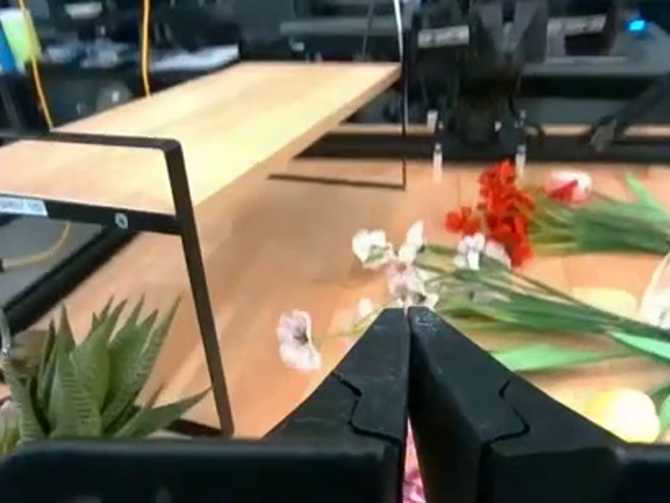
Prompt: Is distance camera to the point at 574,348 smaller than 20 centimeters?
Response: No.

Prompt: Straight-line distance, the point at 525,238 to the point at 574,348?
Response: 138 millimeters.

